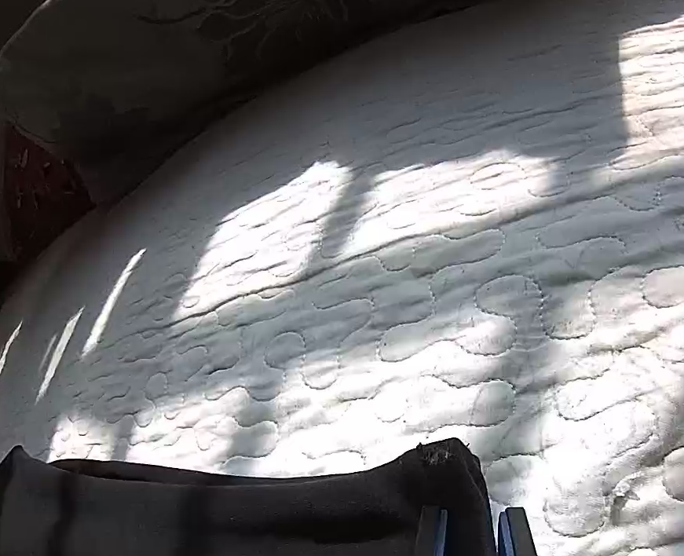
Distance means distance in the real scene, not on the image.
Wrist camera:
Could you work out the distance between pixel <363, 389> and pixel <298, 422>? 1.2 inches
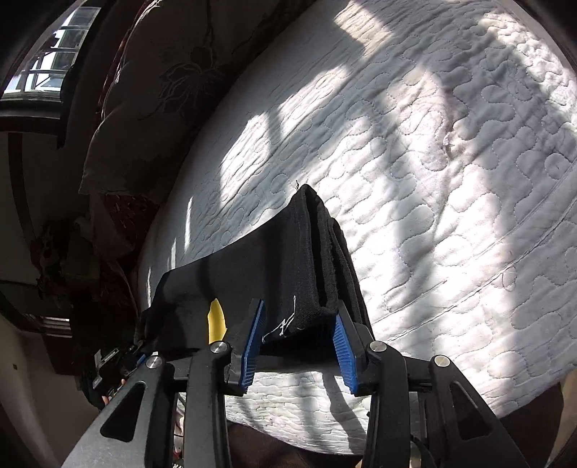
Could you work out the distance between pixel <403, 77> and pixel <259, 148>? 6.4 inches
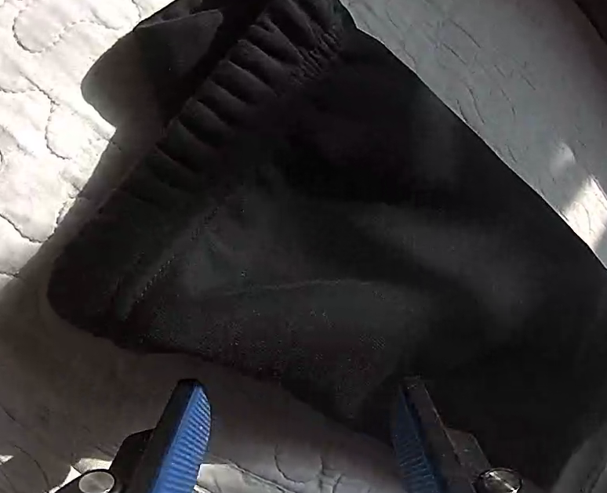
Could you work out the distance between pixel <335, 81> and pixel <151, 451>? 4.8 inches
